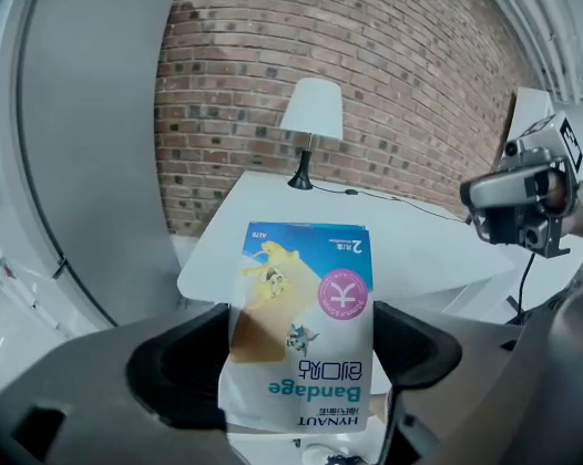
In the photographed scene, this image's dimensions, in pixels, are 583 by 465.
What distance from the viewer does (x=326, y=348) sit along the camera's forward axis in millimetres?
79

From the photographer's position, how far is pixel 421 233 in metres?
0.483

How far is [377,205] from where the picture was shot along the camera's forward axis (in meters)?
0.609

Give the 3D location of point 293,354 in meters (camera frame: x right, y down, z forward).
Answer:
(0.000, 0.065, 0.079)

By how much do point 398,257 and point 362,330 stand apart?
34.1 centimetres

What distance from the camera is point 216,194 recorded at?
0.733 meters

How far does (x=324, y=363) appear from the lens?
0.075 meters

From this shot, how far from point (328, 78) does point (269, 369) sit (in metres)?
0.808

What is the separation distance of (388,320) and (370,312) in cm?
1.6

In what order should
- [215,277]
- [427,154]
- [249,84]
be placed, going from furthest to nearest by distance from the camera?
[427,154] → [249,84] → [215,277]

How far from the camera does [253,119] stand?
1.874 ft

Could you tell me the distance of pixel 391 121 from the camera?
60.2 cm

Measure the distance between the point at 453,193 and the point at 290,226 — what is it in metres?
1.388

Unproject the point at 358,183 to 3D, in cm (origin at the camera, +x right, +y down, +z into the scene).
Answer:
(33.2, -24.4, 77.3)

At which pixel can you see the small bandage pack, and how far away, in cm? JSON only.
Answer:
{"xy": [300, 324], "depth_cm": 8.5}

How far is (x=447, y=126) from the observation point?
606mm

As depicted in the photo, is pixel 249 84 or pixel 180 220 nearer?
pixel 249 84

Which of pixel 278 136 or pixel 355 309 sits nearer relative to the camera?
pixel 355 309
